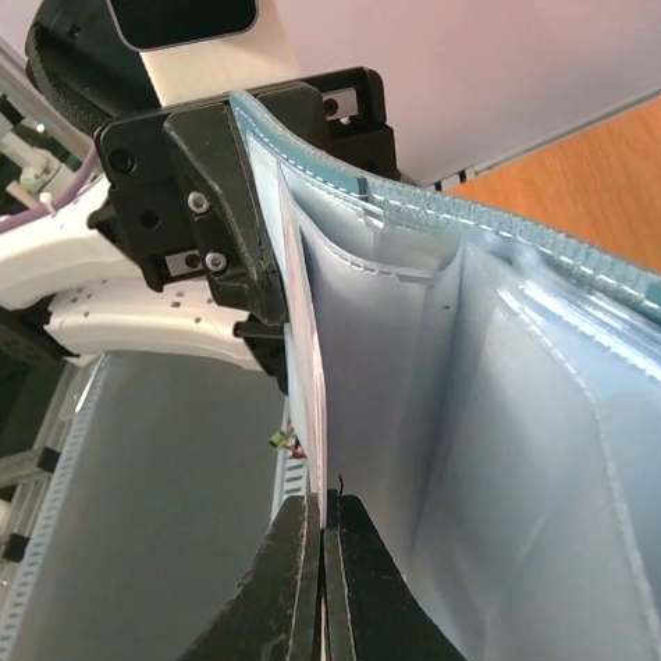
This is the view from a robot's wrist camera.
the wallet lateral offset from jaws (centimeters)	3.6 right
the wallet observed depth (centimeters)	8.9
